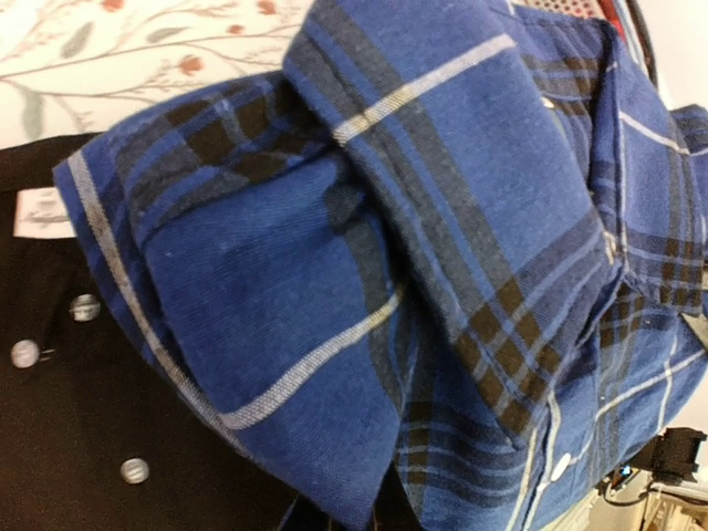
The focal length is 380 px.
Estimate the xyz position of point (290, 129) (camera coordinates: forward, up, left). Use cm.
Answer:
(9.0, 3.3, 1.5)

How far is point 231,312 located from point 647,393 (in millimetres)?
190

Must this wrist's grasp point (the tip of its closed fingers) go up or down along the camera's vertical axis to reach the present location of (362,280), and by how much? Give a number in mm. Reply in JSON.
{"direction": "up", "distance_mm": 47}

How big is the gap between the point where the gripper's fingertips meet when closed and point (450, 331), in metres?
0.042

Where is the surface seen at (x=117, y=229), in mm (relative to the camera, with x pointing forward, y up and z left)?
(77, 7, 55)

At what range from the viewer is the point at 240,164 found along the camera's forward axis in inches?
3.23

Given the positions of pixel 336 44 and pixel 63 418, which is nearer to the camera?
pixel 336 44

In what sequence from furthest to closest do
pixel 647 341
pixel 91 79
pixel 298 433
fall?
pixel 91 79 > pixel 647 341 > pixel 298 433

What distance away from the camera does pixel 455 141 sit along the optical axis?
0.090m

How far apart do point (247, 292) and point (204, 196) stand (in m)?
0.023

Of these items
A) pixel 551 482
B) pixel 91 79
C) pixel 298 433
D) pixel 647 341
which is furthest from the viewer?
pixel 91 79

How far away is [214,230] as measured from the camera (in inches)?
2.92

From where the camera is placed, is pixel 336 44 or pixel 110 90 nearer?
pixel 336 44

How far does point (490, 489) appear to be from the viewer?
0.096m

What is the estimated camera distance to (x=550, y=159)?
0.098 m

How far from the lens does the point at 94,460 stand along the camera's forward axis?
0.132 meters

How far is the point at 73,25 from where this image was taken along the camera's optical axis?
0.155 meters

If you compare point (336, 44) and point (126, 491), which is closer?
point (336, 44)

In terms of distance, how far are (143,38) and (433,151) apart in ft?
0.663

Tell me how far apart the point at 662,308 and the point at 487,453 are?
0.392 ft

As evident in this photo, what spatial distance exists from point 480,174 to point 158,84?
18.8cm

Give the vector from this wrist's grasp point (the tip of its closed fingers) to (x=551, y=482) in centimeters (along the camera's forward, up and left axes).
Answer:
(2.1, -3.4, -7.7)

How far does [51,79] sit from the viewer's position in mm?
151

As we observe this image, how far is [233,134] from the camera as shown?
0.282 ft

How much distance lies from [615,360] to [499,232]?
0.096 meters

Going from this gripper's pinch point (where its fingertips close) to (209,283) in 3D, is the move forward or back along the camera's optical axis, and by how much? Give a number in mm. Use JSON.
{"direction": "back", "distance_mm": 19}

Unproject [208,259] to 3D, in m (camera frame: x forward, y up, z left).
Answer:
(0.074, 0.000, 0.029)
